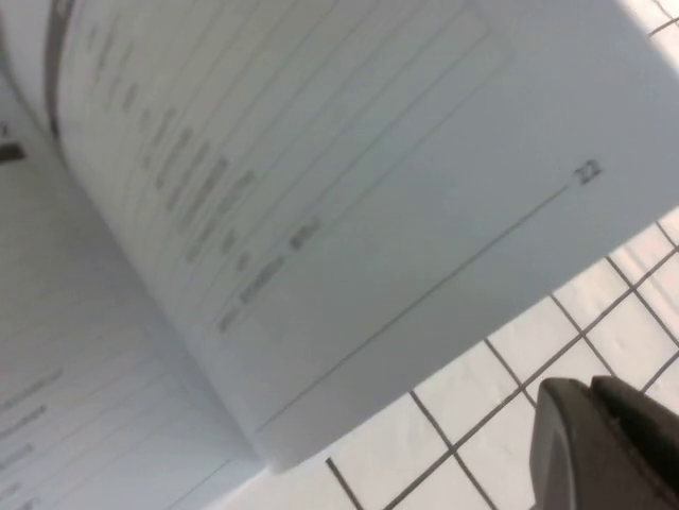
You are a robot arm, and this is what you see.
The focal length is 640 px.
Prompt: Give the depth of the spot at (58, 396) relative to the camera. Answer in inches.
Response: 9.4 in.

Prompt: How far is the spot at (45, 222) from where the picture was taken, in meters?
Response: 0.255 m.

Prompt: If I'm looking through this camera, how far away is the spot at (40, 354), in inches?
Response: 9.5 in.

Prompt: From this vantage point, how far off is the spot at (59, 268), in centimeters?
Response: 25.0 cm.

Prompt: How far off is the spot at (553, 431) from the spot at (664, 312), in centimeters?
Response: 32.2 cm.

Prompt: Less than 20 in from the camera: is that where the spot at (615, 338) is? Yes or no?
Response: Yes.

